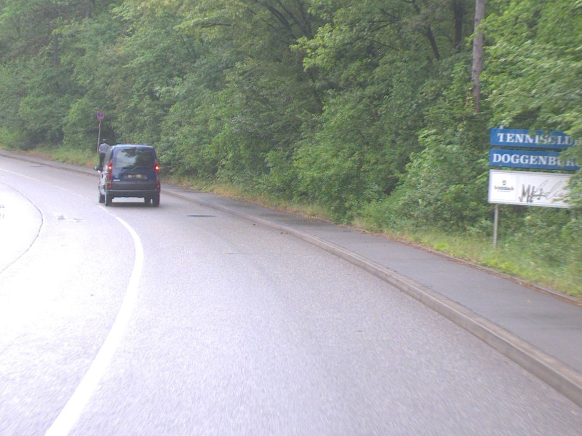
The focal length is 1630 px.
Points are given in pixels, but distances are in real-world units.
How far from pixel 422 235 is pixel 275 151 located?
69.5ft

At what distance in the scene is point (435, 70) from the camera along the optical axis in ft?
110

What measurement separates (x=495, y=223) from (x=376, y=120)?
8510 mm

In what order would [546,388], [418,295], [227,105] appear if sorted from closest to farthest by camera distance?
[546,388] → [418,295] → [227,105]

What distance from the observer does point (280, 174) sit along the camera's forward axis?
1975 inches

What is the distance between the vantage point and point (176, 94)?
62.2m

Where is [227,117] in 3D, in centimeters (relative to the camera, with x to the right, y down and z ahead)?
(-220, -347, 5702)

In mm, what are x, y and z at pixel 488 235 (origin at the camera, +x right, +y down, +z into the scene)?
(3317, 288, 27494)

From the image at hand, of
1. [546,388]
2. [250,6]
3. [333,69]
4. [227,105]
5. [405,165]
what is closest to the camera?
[546,388]

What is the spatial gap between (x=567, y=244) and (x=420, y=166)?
29.3 ft

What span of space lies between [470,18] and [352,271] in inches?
500

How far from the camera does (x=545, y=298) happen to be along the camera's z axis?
17.8 metres

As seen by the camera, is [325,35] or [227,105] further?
[227,105]

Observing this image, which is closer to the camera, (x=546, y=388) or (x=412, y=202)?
(x=546, y=388)

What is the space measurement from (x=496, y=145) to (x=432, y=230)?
203 centimetres

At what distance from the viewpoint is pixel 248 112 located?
5199 centimetres

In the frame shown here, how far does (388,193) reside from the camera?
115 ft

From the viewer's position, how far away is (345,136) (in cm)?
3713

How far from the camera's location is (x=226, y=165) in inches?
2291

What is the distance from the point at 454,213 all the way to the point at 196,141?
100 feet

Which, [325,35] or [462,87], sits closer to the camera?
[462,87]

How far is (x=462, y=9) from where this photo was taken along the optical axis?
34.4m

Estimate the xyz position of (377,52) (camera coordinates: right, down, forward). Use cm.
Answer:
(223, -426, 4217)
